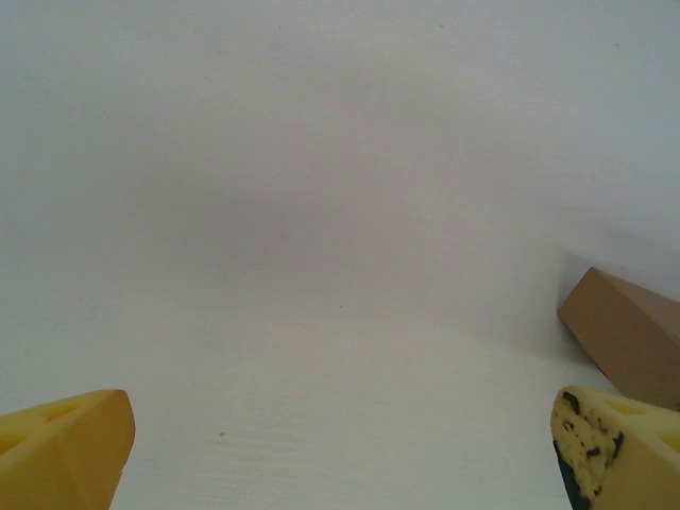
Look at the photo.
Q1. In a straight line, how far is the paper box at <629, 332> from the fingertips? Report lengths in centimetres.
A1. 21.0 cm

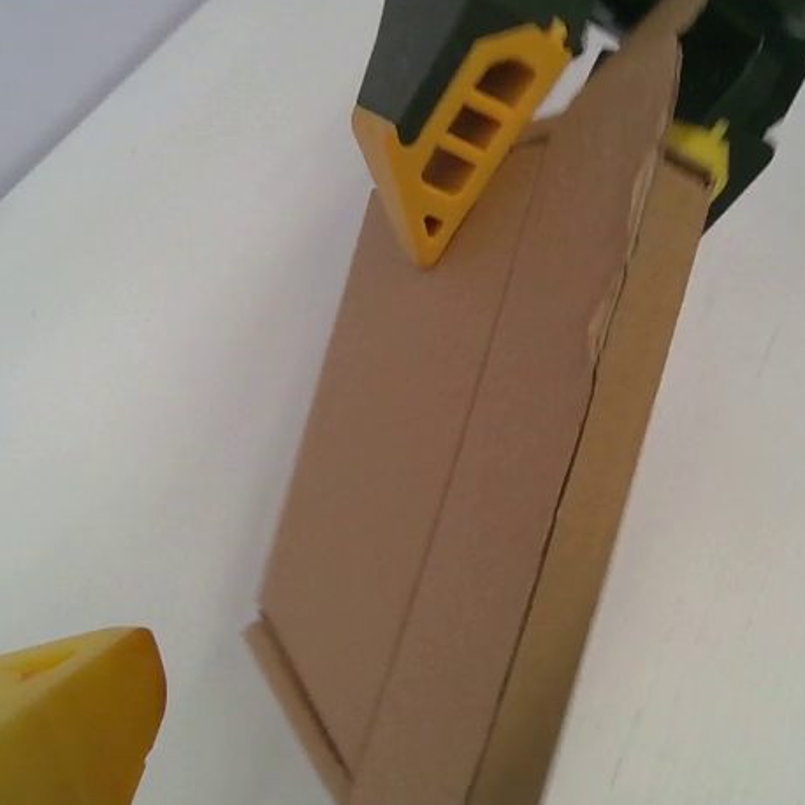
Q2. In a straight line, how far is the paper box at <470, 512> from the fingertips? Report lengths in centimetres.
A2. 3.8 cm

